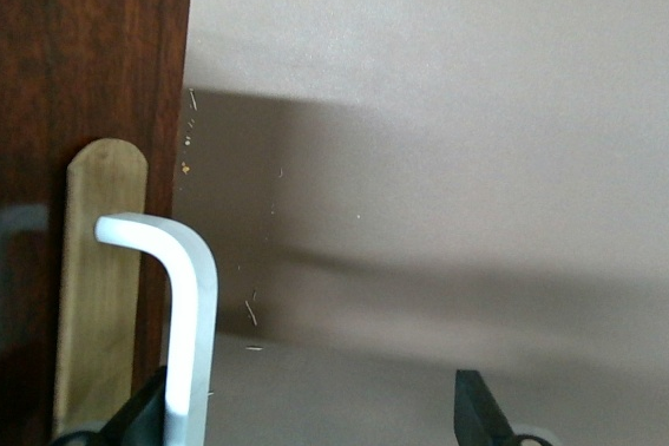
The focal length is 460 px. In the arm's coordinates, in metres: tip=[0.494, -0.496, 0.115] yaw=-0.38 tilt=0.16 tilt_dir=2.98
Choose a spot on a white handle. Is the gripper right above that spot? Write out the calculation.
White handle: pixel (188, 332)
Spot straight below the gripper: (365, 281)
Gap right in the image: about -0.027 m
Gap up in the image: about 0.033 m, after correcting for the viewing angle (in raw pixels, the point is below the landing spot)
Image right, in the arm's axes = (cos(yaw), sin(yaw)) = (cos(-0.38), sin(-0.38)) = (0.929, -0.371)
Image up, in the arm's axes = (-sin(yaw), cos(yaw)) = (0.371, 0.929)
Move = gap right * image right + gap up * image up = -0.027 * (0.929, -0.371) + 0.033 * (0.371, 0.929) = (-0.013, 0.041) m
New position = tip + move = (0.494, -0.496) + (-0.013, 0.041) = (0.481, -0.455) m
Distance to move = sqrt((-0.013)^2 + 0.041^2) = 0.043 m
Lined up (within 0.02 m)? 0.043 >= 0.02, so no
